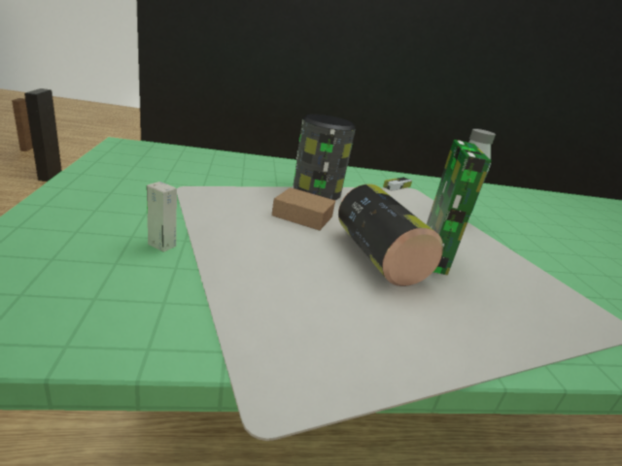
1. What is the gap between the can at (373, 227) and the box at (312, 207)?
1.6 cm.
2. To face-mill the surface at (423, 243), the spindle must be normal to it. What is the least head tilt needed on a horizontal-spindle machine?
0°.
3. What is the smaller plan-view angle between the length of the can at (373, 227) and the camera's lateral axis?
71°.
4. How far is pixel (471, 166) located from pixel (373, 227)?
11.0 cm.
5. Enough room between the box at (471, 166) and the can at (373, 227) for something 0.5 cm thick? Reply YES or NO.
YES.
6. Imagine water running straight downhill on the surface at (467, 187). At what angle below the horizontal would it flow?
90°.
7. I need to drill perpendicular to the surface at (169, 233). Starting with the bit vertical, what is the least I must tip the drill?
90°.
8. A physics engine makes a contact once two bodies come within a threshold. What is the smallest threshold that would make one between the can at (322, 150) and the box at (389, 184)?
10.3 cm.
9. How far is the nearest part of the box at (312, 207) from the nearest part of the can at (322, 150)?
3.1 cm.
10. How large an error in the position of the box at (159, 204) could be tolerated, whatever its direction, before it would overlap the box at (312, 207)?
13.5 cm.
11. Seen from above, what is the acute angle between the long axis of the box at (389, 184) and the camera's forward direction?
43°.
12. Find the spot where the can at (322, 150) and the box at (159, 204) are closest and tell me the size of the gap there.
21.7 cm.
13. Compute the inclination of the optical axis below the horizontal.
26°.
